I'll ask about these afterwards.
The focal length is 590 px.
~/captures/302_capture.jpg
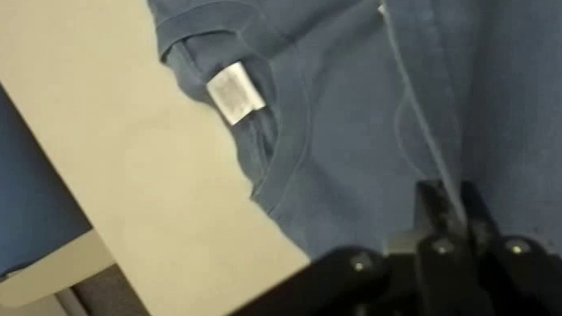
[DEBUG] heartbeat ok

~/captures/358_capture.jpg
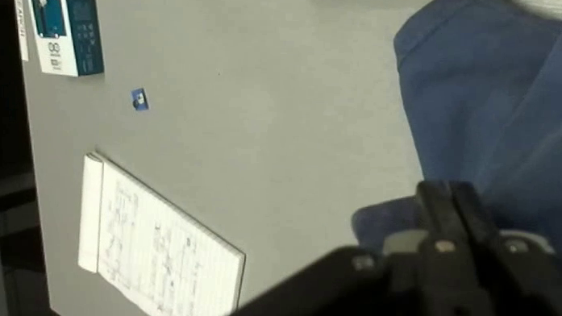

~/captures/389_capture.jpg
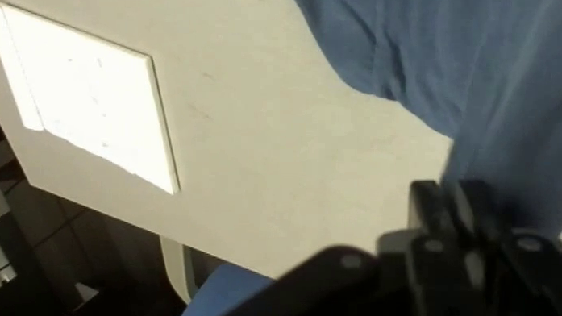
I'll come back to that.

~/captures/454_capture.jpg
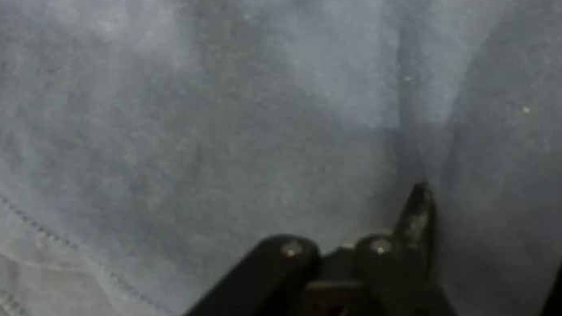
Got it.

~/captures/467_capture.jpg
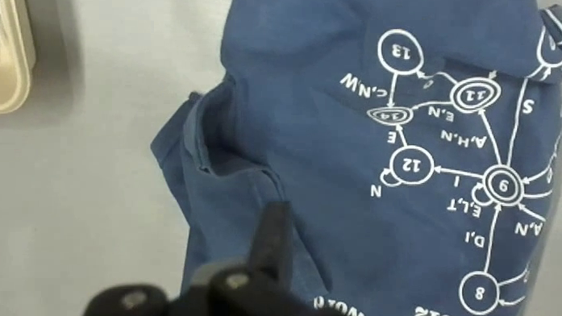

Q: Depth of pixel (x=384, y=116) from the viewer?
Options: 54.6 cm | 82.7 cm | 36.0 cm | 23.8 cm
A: 36.0 cm
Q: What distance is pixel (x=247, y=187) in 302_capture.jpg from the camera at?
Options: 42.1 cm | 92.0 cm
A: 42.1 cm
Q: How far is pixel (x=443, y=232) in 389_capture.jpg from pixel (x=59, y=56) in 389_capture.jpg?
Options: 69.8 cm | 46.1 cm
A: 46.1 cm
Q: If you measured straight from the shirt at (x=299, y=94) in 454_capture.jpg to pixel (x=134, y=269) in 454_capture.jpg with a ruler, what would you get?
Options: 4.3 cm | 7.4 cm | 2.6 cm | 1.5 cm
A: 7.4 cm
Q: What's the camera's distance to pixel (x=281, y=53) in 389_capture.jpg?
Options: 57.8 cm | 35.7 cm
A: 35.7 cm
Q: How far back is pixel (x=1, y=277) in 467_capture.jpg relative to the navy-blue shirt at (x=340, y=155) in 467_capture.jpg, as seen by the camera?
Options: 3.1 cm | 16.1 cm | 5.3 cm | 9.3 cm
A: 16.1 cm
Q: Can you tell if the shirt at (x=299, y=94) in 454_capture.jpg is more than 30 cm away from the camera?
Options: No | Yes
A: No
